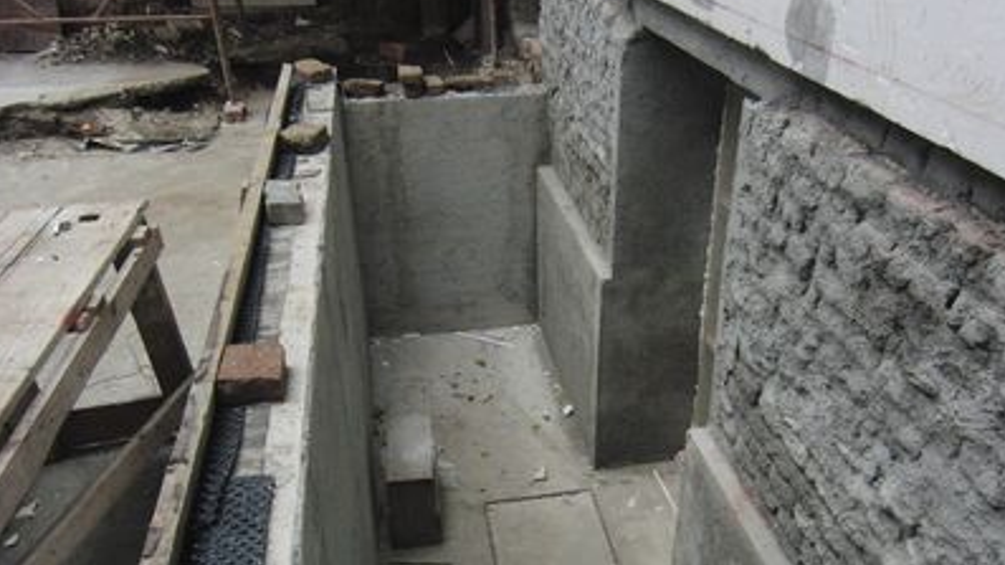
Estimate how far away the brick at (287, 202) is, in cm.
250.8
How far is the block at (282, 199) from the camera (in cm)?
250.8
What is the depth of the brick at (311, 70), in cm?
413.0
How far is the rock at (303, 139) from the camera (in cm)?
306.9
